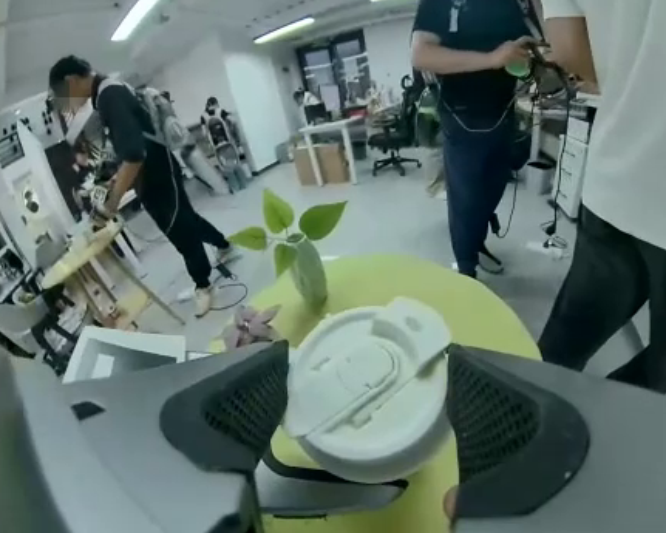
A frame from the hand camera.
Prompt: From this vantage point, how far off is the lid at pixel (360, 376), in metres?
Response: 0.090 m

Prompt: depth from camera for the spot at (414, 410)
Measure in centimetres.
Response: 8.3 cm

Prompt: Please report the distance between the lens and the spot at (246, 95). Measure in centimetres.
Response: 364.2 cm

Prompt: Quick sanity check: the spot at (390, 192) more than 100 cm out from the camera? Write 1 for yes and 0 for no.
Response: 1

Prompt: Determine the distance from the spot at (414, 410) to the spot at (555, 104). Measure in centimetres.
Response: 321.6 cm

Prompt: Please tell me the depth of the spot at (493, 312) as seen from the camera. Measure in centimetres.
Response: 30.0 cm

